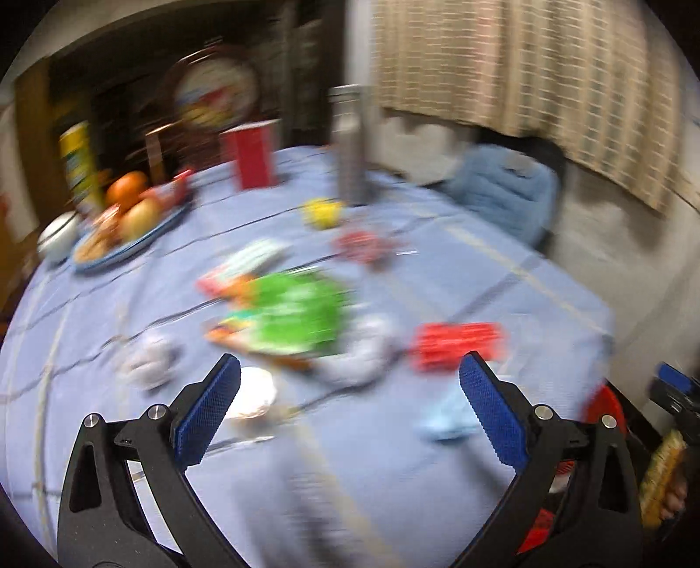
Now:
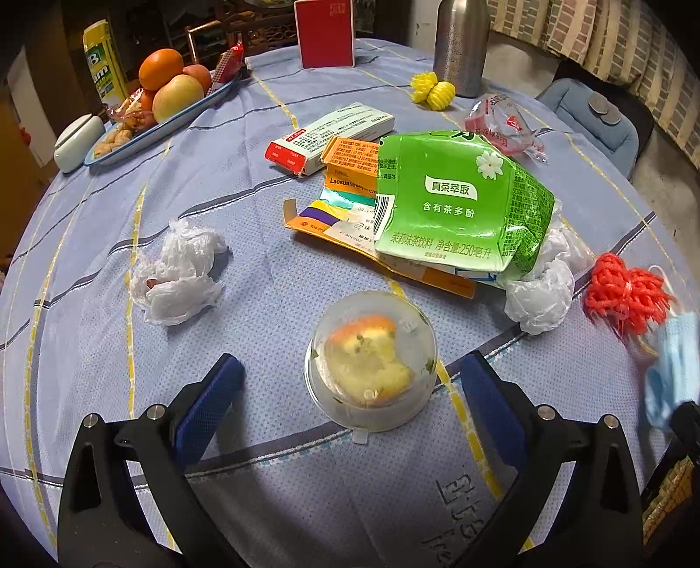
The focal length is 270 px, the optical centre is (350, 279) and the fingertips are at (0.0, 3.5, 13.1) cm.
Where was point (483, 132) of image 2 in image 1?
[348, 246]
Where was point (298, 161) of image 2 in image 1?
[219, 291]
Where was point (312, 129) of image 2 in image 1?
[231, 264]
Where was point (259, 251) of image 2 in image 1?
[197, 348]
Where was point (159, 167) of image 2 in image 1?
[133, 283]
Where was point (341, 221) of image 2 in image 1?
[238, 331]
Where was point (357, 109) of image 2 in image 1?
[262, 243]
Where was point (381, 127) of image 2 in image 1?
[272, 259]
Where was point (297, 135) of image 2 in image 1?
[222, 268]
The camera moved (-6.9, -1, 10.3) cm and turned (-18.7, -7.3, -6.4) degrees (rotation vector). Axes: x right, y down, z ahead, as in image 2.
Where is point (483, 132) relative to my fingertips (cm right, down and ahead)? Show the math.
Same point in image 1: (348, 246)
Lens distortion: too large to triangulate
Estimated depth ≈ 18.6 cm
Right of the camera ≈ 11.4 cm
Down from the camera ≈ -12.6 cm
From the fingertips = (right, down, depth) − fingertips = (11.4, -12.6, 18.6) − (0.0, 3.5, 13.1) = (11.4, -16.1, 5.5) cm
If I closed now, would that point be between the fingertips? no
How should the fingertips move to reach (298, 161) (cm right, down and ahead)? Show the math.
Same point in image 1: (219, 291)
Lens distortion: too large to triangulate
Estimated depth ≈ 17.1 cm
Right of the camera ≈ -3.6 cm
Down from the camera ≈ -8.2 cm
From the fingertips = (right, down, depth) − fingertips = (-3.6, -8.2, 17.1) − (0.0, 3.5, 13.1) = (-3.6, -11.7, 4.0) cm
If I closed now, would that point be between the fingertips? no
